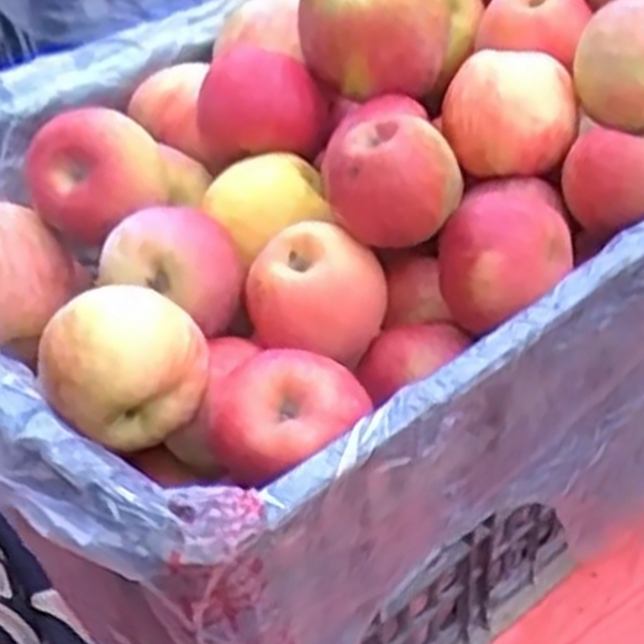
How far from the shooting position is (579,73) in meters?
0.599

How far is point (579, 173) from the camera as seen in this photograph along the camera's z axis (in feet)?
1.876

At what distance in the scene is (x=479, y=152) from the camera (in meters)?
0.591

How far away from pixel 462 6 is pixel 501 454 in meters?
0.306

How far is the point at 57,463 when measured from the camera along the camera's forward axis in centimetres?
45.5

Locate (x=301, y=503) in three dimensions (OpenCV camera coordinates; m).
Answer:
(-0.008, 0.076, 0.428)

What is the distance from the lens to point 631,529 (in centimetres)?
72.3

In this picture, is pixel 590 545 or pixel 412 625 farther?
pixel 590 545

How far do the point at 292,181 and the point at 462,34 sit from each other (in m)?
0.176

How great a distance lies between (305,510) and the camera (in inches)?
17.33

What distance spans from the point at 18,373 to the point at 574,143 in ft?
1.052

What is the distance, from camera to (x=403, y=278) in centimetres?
62.7

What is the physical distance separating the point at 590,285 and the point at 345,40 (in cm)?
20.7

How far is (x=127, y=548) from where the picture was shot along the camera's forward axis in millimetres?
425

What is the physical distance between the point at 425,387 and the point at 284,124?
221 millimetres

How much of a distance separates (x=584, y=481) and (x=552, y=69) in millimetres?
244

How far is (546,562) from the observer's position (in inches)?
28.13

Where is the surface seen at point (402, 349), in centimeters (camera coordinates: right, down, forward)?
(4.3, 1.5, 53.9)

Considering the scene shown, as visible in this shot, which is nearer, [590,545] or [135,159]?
[135,159]

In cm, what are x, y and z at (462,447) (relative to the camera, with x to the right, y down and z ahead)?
(7.1, 6.3, 50.6)
